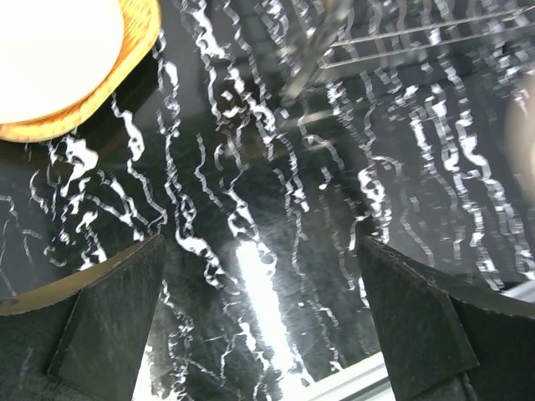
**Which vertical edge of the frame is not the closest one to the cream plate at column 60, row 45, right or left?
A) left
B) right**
B

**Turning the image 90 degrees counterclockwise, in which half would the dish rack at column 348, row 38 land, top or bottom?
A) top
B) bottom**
A

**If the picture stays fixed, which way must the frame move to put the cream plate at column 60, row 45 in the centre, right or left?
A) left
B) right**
A

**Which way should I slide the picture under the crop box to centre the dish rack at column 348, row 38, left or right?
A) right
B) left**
B

